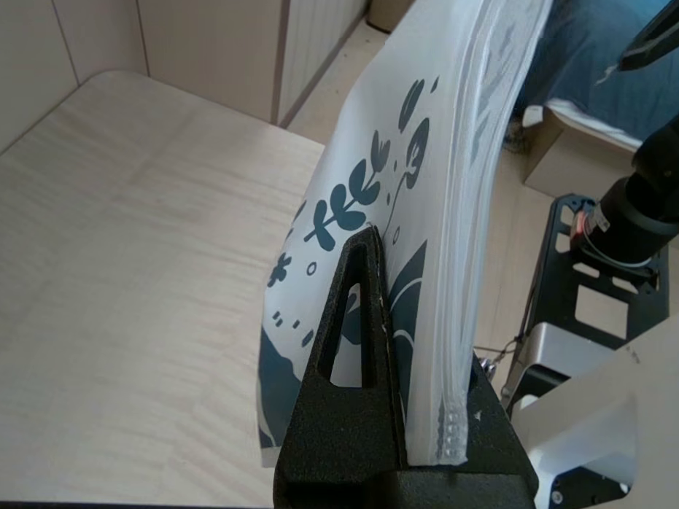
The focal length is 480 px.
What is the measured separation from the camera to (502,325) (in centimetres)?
125.4

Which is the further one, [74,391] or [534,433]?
[534,433]

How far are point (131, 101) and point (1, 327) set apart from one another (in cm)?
22.8

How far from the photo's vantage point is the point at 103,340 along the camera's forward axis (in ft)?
0.993

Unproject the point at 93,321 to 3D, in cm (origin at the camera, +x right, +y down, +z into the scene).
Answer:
(-16.1, 4.4, 30.9)

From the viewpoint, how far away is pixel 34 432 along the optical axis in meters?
0.265

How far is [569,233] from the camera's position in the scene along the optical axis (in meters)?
0.587

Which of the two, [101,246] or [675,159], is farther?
[675,159]

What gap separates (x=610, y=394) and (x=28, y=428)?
35.6 cm

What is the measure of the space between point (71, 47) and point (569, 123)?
4.013 feet

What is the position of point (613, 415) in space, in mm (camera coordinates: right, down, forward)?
(178, 104, 303)

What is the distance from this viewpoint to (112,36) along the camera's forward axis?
41.8 centimetres

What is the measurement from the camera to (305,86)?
152.4 cm

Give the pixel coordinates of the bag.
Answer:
[381,137]

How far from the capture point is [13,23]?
1.116 ft

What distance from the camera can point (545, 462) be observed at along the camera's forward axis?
386mm

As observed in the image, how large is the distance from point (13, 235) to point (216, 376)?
0.590 feet

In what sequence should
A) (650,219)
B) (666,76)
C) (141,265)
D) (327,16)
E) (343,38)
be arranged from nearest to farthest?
(141,265)
(650,219)
(666,76)
(327,16)
(343,38)
